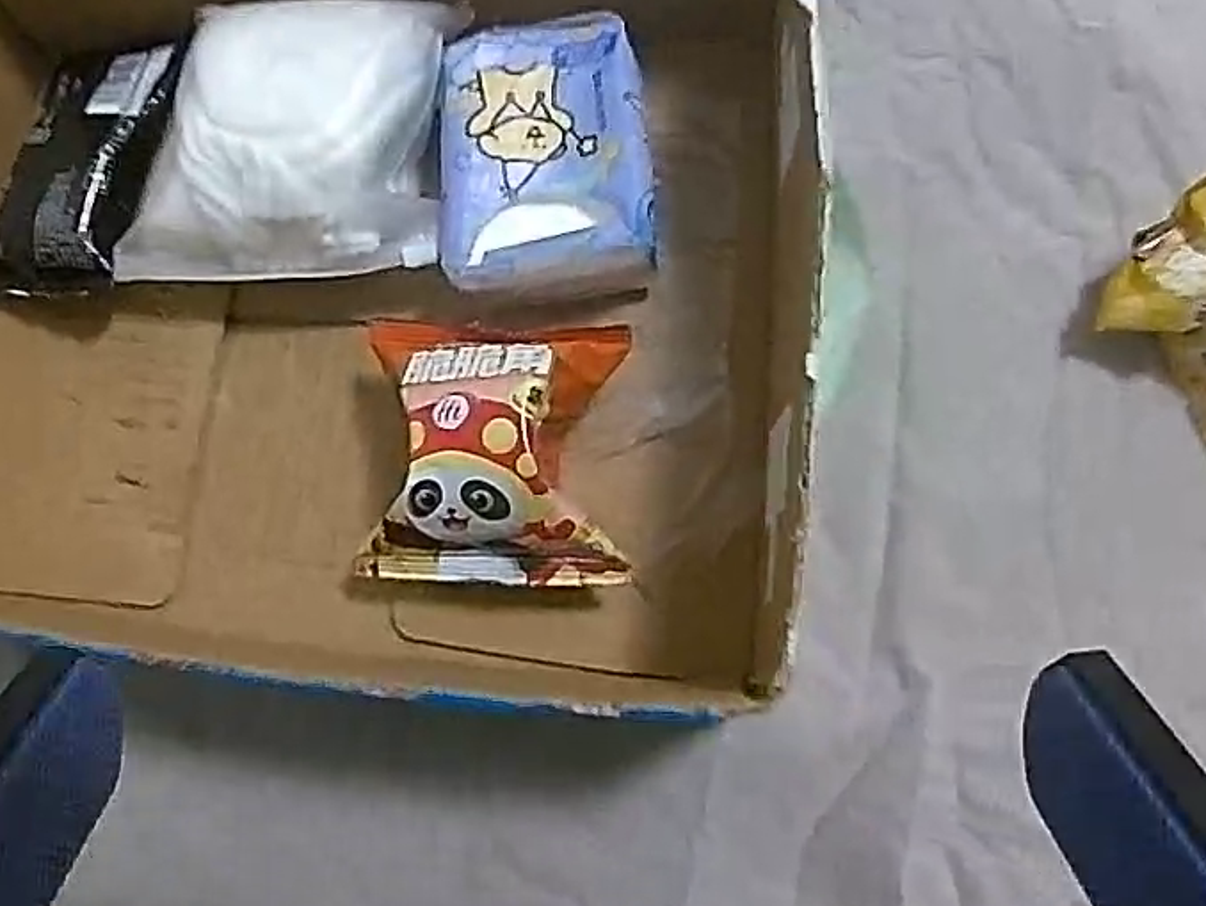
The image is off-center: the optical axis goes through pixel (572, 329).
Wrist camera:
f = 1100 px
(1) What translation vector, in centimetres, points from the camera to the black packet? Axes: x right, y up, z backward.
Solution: (-18.3, 5.4, -37.8)
